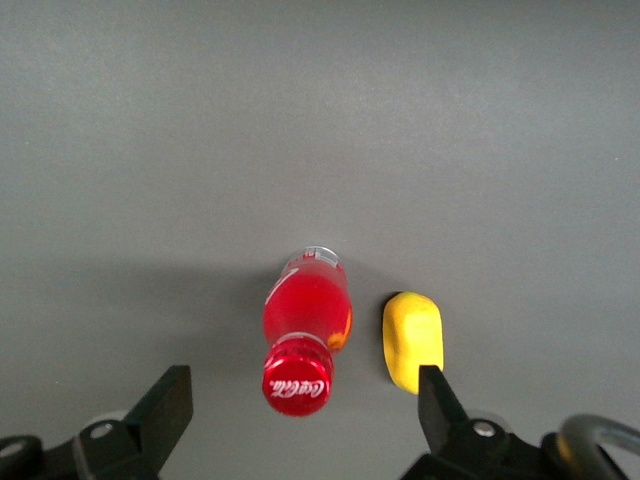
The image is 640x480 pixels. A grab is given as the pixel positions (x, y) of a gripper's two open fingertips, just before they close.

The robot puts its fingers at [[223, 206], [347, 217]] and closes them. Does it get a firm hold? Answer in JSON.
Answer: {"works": false, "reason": "misses"}

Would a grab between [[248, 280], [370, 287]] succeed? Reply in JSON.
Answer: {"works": false, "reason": "misses"}

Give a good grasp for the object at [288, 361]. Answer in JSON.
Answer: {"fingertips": [[247, 329], [359, 340]]}

